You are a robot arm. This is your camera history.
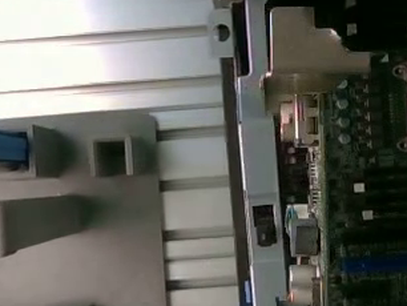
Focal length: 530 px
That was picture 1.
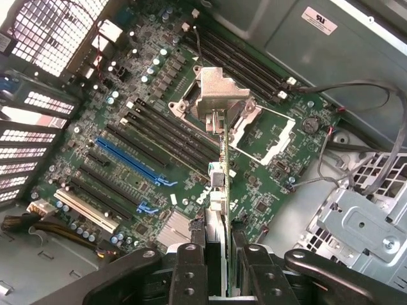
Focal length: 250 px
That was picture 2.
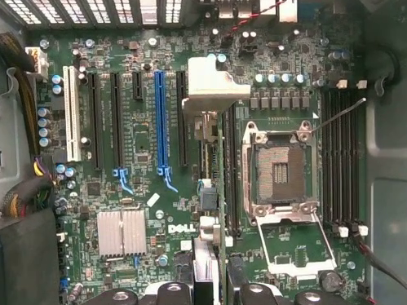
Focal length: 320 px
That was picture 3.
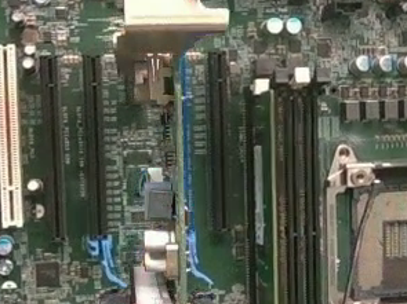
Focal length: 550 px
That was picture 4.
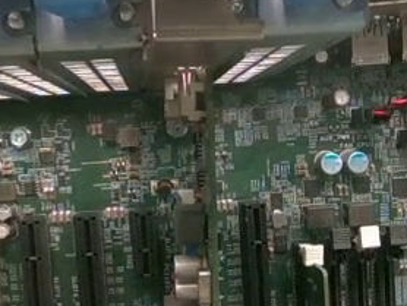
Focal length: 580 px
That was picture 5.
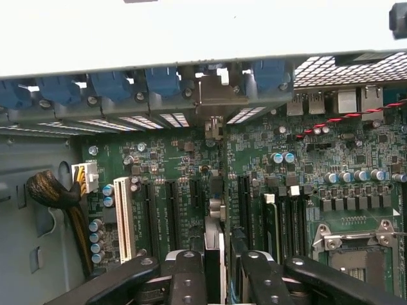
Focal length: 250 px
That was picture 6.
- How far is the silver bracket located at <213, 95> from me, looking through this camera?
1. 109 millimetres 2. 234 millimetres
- 1
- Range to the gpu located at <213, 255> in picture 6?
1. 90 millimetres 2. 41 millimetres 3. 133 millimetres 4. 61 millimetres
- 3
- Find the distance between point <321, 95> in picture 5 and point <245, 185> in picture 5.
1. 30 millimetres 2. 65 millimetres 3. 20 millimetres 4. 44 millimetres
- 4
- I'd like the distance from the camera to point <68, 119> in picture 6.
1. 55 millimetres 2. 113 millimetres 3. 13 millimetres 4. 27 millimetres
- 2
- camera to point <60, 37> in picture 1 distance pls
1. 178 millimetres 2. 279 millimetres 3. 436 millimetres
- 3
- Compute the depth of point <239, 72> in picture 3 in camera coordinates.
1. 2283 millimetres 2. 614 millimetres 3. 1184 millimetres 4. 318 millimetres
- 4
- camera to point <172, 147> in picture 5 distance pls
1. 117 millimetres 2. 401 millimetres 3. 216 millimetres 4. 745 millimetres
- 3
